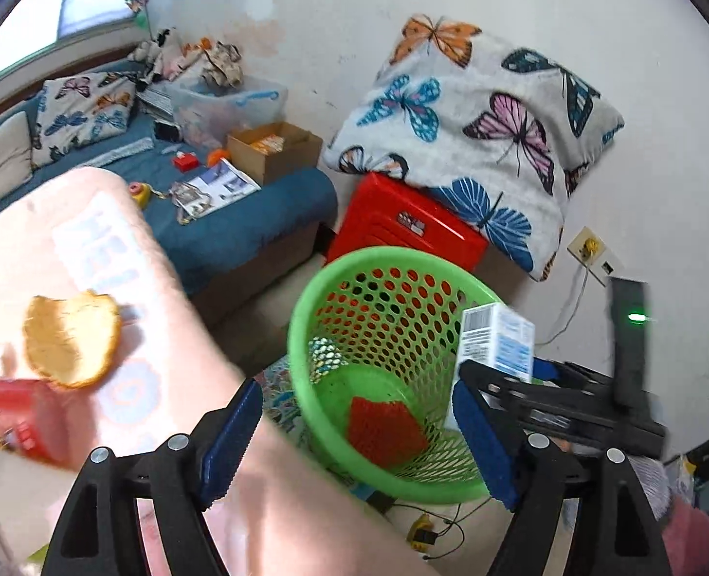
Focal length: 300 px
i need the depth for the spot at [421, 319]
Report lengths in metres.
0.402

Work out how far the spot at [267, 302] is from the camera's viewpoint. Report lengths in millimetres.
1013

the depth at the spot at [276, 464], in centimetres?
16.4

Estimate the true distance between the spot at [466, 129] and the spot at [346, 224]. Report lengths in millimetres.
325

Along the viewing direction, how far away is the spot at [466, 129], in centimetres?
49.3

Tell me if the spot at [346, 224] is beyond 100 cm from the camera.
no

